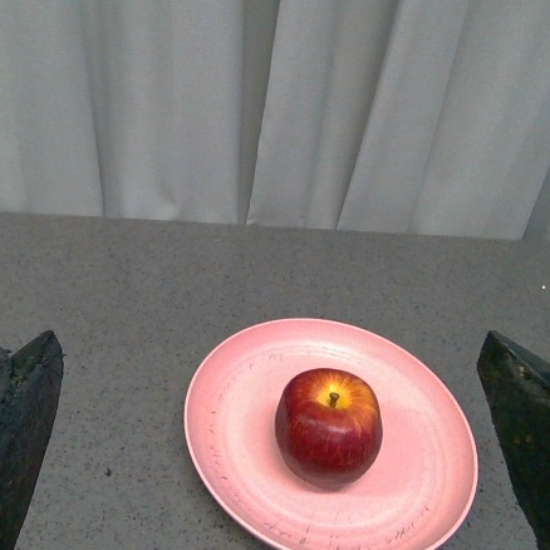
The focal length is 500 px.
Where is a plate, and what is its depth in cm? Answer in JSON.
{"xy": [411, 500], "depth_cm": 36.8}
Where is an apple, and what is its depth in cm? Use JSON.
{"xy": [327, 412], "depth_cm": 34.3}
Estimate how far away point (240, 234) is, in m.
0.688
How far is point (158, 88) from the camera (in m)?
0.611
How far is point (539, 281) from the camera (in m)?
0.636
